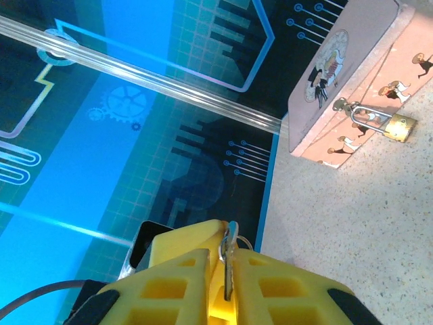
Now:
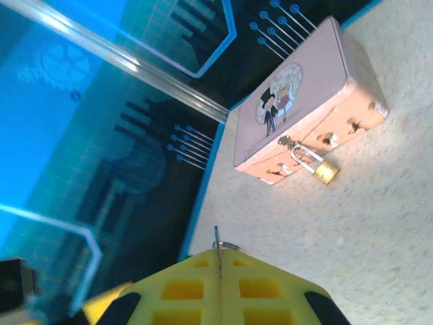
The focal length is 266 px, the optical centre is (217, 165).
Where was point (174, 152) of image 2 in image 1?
[231, 167]
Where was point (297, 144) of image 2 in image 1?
[356, 106]
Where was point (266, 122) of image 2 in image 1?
[317, 97]
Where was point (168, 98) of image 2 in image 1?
[219, 117]
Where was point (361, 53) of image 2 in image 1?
out of view
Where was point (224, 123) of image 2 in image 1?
[278, 133]
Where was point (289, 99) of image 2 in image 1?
[338, 63]
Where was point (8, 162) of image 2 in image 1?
[83, 189]
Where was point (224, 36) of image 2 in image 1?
[262, 42]
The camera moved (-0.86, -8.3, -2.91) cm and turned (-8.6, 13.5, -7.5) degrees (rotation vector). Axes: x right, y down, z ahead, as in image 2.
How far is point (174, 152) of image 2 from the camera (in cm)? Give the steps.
Match in image 1: (231, 167)
Lens distortion: small
Without the rotation = (231, 167) rotated by (8.6, -13.5, 7.5) degrees = (170, 124)
Parallax in y = 124 - 152 = -28 px
Pixels from centre = 124 - 165 = -41 px
Depth = (focal length * move down - pixels from centre * move ahead) / parallax = (266 * (-8.3) - (-41) * (-2.91)) / (-28) = (-2207.8 - 119.31) / (-28) = -2327.11 / (-28) = 83.1 cm
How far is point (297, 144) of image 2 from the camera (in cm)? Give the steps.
Match in image 1: (356, 106)
Lens distortion: small
Without the rotation = (356, 106) rotated by (8.6, -13.5, 7.5) degrees = (296, 84)
Parallax in y = 84 - 144 = -60 px
Pixels from centre = 84 - 165 = -81 px
Depth = (focal length * move down - pixels from centre * move ahead) / parallax = (266 * (-8.3) - (-81) * (-2.91)) / (-60) = (-2207.8 - 235.71) / (-60) = -2443.51 / (-60) = 40.7 cm
